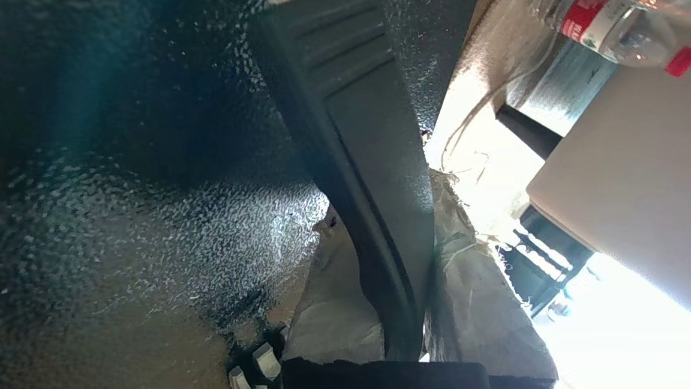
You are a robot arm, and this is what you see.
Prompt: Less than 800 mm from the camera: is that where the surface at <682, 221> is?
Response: yes

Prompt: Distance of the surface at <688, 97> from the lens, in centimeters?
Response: The camera is 48.1 cm from the surface at <688, 97>.

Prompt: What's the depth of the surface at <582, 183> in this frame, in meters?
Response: Approximately 0.593 m.

